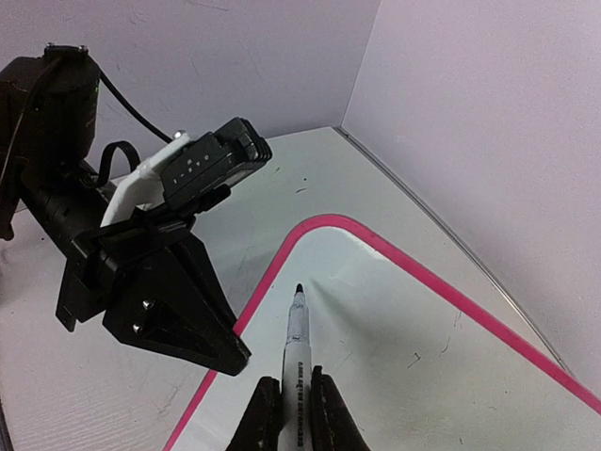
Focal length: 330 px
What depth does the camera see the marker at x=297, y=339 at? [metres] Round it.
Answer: 0.11 metres.
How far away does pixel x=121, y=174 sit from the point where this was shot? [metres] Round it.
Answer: I'd estimate 0.49 metres.
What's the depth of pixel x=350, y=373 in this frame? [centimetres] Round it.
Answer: 15 centimetres or so.
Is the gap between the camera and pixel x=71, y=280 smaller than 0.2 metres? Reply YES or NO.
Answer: YES
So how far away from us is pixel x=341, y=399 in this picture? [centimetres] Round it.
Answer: It's about 8 centimetres away.
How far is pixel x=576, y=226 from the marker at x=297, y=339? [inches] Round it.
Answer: The distance is about 20 inches.
